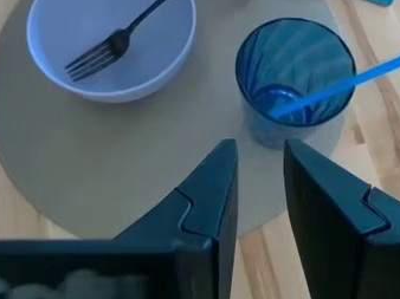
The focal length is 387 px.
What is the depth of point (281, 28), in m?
0.300
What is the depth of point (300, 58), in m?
0.335
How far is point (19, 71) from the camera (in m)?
0.400
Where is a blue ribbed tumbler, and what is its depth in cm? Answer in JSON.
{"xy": [294, 85], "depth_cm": 37.6}
